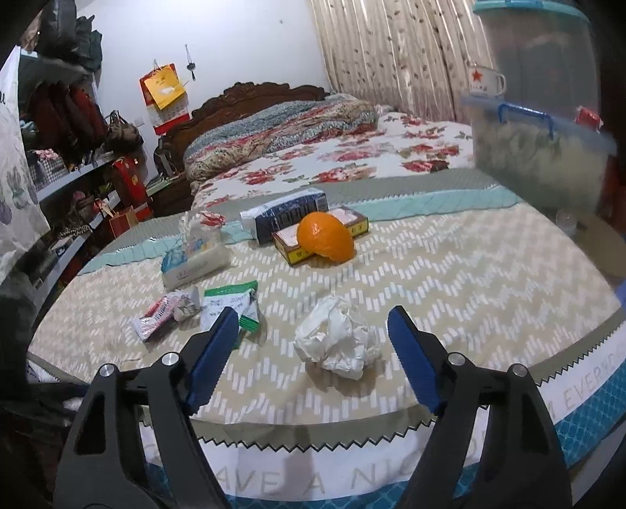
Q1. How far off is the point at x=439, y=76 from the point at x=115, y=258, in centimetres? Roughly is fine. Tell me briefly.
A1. Straight-line distance, the point at x=115, y=258 to the point at x=439, y=76: 171 cm.

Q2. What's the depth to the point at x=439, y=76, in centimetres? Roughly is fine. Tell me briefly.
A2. From the viewpoint of this photo, the point at x=439, y=76 is 100 cm away.

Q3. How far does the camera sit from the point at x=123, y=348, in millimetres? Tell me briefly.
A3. Measured from the camera, the point at x=123, y=348 is 216 mm away.

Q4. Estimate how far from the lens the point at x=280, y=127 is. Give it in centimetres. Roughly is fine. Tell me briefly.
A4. The point at x=280, y=127 has a depth from the camera of 164 cm.

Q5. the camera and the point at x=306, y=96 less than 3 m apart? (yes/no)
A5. Yes

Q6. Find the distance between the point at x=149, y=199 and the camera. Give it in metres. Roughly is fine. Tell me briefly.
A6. In this image, the depth of the point at x=149, y=199 is roughly 1.67 m.

